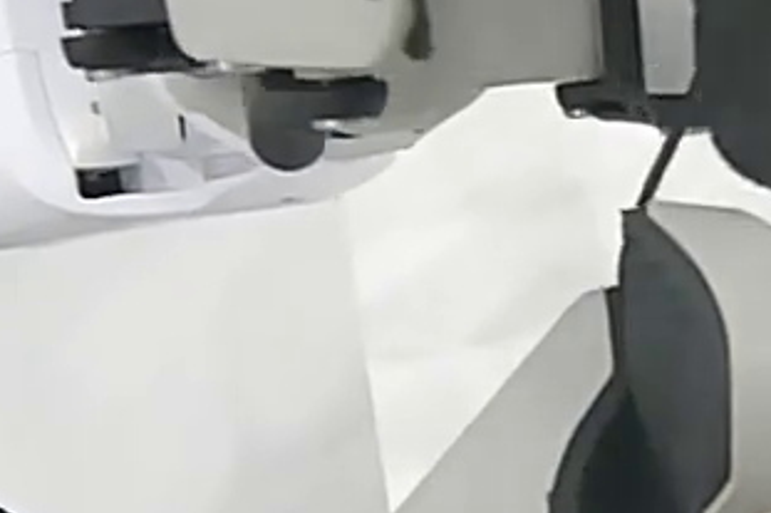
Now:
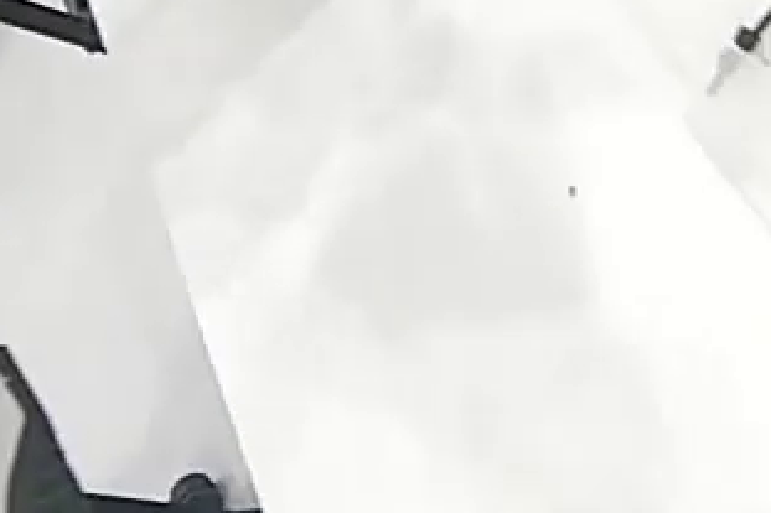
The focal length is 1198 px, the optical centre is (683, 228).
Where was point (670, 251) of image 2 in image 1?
out of view
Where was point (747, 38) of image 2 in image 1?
out of view
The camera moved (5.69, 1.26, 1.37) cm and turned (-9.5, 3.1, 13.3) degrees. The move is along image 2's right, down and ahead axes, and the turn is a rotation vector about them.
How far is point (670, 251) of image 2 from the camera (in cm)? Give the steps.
Same point in image 1: out of view, so can't triangulate
Depth ≈ 27.9 cm
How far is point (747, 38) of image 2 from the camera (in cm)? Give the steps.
Same point in image 1: out of view, so can't triangulate
Depth ≈ 27.0 cm
